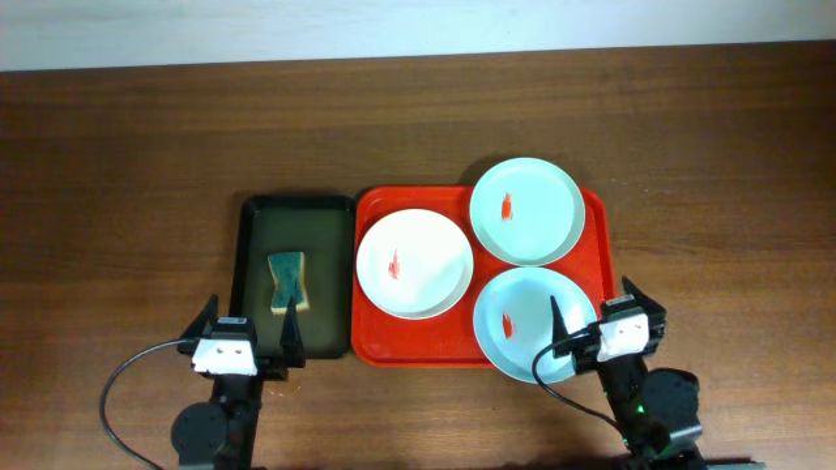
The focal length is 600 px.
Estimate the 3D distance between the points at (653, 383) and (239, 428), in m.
0.435
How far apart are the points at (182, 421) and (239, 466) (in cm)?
10.0
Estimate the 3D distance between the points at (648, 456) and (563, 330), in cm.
16.8
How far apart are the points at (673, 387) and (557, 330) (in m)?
0.159
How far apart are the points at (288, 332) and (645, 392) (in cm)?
40.4
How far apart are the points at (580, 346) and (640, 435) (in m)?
0.116
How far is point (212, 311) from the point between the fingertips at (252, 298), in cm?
5.3
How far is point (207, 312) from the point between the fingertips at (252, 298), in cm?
5.8
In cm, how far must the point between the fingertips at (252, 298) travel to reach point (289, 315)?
6.4
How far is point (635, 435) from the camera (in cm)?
66.7
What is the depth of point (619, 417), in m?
0.689
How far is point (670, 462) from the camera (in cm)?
65.3
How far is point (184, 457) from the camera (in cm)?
57.9
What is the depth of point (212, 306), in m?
0.750
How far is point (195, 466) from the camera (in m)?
0.574
